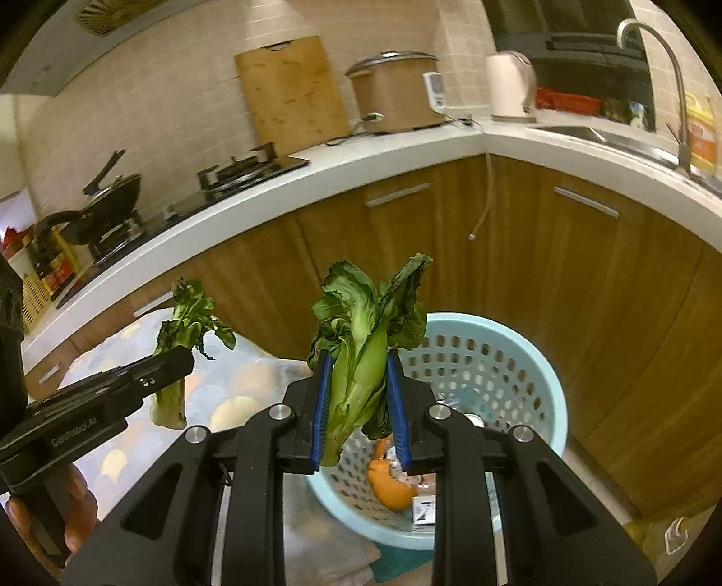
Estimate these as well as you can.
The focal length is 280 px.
* **which nearer point column 317, row 432 or point column 302, row 210:** Point column 317, row 432
* **point column 165, row 378 z distance from camera:** 0.119 metres
* **dist point column 337, row 98 to point column 302, row 210:** 0.646 metres
* **distance between point column 380, row 484 and point column 243, row 254:** 0.437 metres
* **estimated depth of point column 395, row 360:** 0.111 metres
* **depth to point column 243, row 254:** 0.461 metres
* **point column 337, row 98 range from camera:** 0.809 metres
* **point column 380, row 484 z-depth:** 0.327 metres
